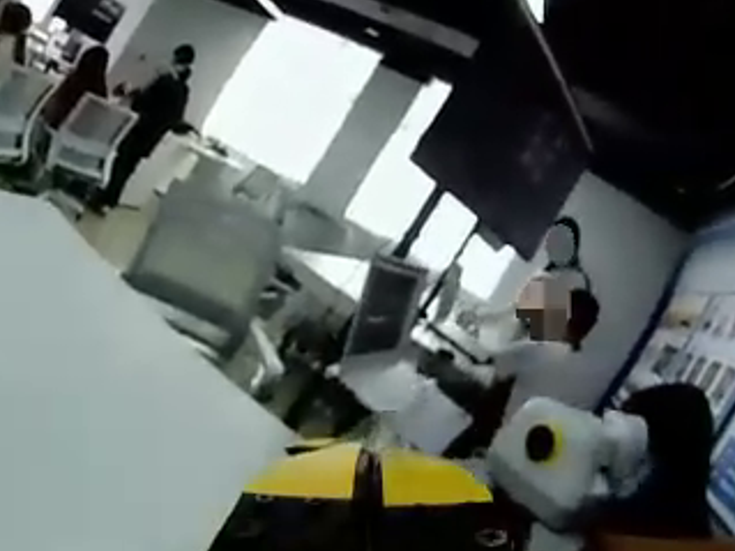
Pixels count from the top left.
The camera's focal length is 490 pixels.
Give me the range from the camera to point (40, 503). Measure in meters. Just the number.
0.380
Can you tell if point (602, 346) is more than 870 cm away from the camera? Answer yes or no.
no
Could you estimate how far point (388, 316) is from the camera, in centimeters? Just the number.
103.9
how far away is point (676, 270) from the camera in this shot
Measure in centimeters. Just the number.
394.5
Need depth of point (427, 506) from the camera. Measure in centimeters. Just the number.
8.2
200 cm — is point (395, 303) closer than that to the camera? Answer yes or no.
yes
